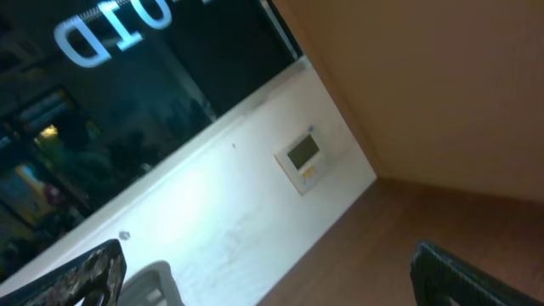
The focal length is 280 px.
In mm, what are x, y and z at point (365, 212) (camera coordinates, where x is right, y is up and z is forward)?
(244, -156, 705)

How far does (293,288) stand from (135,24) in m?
0.71

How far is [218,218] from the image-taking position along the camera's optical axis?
0.59 metres

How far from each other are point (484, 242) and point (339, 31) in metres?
0.48

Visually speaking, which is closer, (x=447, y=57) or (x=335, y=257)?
(x=447, y=57)

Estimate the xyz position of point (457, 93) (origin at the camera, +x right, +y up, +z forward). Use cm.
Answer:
(32.2, 10.1, 46.8)

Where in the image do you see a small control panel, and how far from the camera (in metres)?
(303, 161), 0.671 metres

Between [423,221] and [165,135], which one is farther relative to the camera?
[165,135]

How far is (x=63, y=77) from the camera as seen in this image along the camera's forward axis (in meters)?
0.59

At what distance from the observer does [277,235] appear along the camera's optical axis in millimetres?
662

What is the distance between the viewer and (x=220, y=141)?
590 millimetres

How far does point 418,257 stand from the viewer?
0.09 meters

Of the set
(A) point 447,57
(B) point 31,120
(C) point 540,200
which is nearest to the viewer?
(A) point 447,57

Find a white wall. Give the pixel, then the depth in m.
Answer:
(212, 229), 0.592 m

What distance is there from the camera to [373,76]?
584 mm

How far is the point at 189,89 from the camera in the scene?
0.69 meters

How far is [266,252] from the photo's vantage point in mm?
652

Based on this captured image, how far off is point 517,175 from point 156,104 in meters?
0.75

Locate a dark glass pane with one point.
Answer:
(153, 93)

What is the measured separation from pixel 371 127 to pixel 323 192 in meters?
0.20
